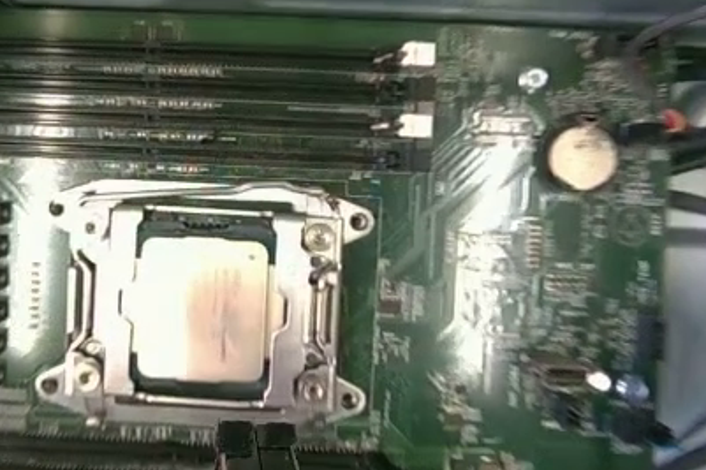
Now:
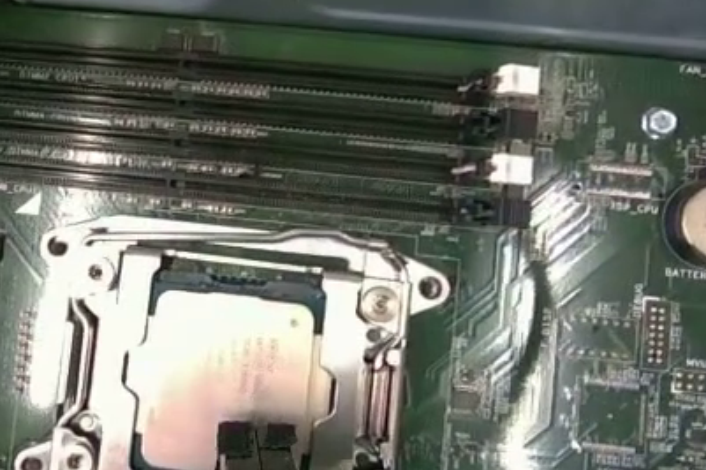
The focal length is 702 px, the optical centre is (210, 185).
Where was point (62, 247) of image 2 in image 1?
[60, 208]
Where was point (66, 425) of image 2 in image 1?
[75, 350]
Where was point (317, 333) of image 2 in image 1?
[271, 264]
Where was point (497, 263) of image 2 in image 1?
[410, 198]
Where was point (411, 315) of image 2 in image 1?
[344, 244]
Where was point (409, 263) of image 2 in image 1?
[341, 203]
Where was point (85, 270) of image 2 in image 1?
[81, 226]
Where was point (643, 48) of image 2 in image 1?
[520, 19]
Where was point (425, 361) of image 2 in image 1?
[357, 279]
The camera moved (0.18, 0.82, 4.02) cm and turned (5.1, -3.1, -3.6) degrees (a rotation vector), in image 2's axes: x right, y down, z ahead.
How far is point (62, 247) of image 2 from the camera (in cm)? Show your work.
In image 1: (60, 208)
Lens distortion: small
Corrected for the turn = (60, 208) rotated by (-5.1, 3.1, 3.6) degrees = (95, 262)
Disparity in x = 95 - 62 = 33 px
Pixels from centre = 95 - 210 = -115 px
Depth = (focal length * move right - pixels from centre * move ahead) / disparity = (702 * 0.18 - (-115) * 4.02) / 33 = (126.36 - (-462.3)) / 33 = 588.66 / 33 = 17.8 cm
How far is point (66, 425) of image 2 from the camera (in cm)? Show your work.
In image 1: (75, 350)
Lens distortion: small
Corrected for the turn = (75, 350) rotated by (-5.1, 3.1, 3.6) degrees = (99, 408)
Disparity in x = 99 - 66 = 33 px
Pixels from centre = 99 - 210 = -111 px
Depth = (focal length * move right - pixels from centre * move ahead) / disparity = (702 * 0.18 - (-111) * 4.02) / 33 = (126.36 - (-446.22)) / 33 = 572.58 / 33 = 17.4 cm
